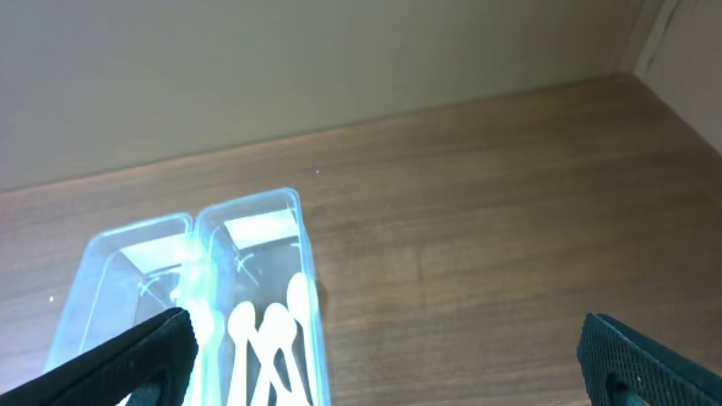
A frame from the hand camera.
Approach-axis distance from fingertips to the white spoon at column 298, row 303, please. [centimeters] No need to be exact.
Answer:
32 cm.
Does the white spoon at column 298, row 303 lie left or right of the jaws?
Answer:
Left.
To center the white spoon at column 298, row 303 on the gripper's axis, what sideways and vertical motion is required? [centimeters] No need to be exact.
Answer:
Left: 11 cm, down: 27 cm.
